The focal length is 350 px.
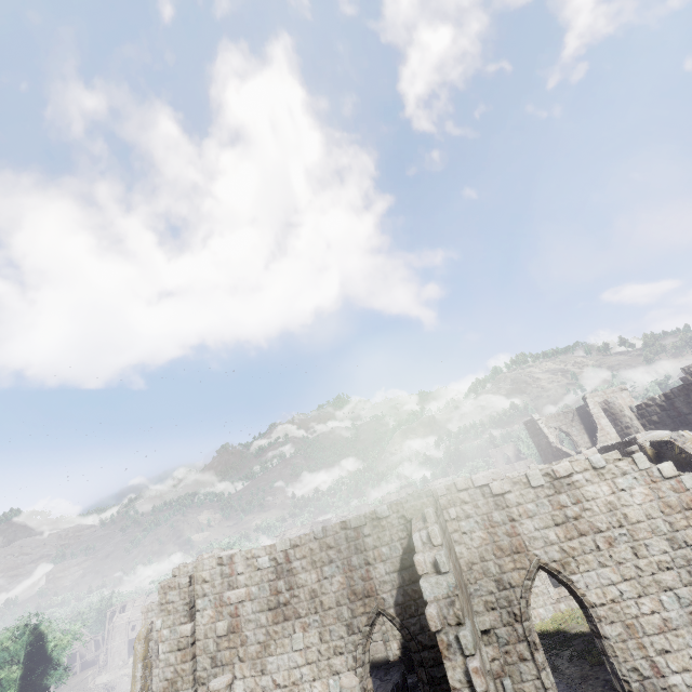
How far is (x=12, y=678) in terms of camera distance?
2553 centimetres

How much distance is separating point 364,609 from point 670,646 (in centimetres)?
833

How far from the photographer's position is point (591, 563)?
33.6 ft

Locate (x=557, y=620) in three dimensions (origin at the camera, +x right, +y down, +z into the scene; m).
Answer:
(10.21, 13.24, 16.72)

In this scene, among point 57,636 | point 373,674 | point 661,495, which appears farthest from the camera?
point 57,636

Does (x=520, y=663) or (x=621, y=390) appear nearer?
(x=520, y=663)

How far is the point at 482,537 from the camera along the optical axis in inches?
440

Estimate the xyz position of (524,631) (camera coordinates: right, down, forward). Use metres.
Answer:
(5.14, 8.22, 9.95)

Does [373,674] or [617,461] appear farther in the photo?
[373,674]

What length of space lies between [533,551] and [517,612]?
68.6 inches

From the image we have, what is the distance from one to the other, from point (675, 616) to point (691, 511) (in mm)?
2832

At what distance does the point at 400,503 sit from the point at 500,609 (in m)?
4.02

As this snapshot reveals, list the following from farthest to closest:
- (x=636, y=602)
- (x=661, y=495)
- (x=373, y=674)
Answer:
1. (x=373, y=674)
2. (x=661, y=495)
3. (x=636, y=602)

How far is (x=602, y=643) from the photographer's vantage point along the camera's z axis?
9.62 m

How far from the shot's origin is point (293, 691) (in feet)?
36.1

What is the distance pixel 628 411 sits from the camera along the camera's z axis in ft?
67.2

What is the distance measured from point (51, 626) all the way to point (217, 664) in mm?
27769

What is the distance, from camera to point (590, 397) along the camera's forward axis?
90.8 feet

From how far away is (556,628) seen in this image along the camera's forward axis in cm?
1596

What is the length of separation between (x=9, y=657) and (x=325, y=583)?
32.0 meters

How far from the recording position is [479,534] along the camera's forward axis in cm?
1124

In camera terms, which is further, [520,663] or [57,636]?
[57,636]

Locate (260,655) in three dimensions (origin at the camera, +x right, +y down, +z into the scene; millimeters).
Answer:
(-2884, 10394, 11609)
